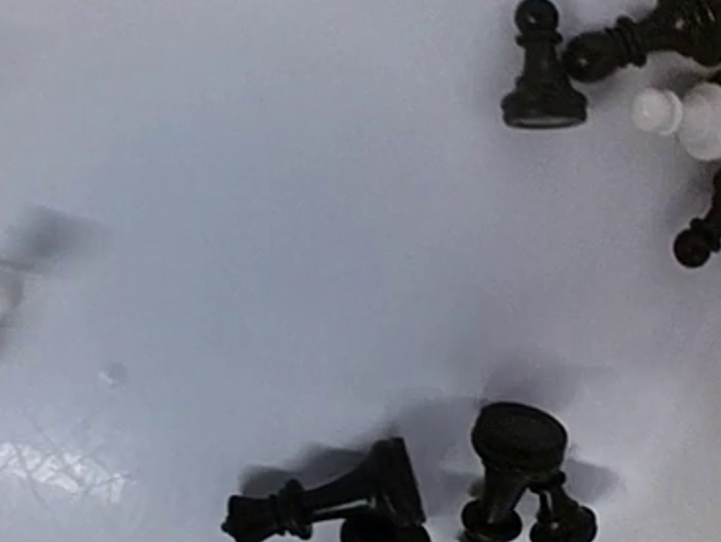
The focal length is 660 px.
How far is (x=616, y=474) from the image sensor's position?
14.1 centimetres

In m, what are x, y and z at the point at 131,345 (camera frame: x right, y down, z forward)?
(-0.044, 0.014, 0.122)

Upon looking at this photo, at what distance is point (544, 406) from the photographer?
0.137 m

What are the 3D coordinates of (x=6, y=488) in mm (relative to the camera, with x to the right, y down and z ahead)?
(-77, 47, 125)

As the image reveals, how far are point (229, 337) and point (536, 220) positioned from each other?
0.064 metres

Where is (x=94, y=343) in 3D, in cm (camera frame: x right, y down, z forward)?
(-5.1, 1.4, 12.1)

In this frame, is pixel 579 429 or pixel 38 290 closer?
pixel 38 290

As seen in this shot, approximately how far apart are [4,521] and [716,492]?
0.161m

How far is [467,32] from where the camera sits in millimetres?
116

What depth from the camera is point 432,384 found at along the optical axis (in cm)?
13.2

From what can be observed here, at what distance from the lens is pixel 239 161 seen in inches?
4.59

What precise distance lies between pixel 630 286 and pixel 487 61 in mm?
56

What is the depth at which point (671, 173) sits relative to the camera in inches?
5.04

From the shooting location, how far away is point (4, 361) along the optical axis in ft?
0.389

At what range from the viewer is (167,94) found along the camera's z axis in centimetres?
11.2

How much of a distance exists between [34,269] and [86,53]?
0.041 metres

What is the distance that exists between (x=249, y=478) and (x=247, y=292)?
1.58 inches

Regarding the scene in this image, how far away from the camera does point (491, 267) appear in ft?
0.420

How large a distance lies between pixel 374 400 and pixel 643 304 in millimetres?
61
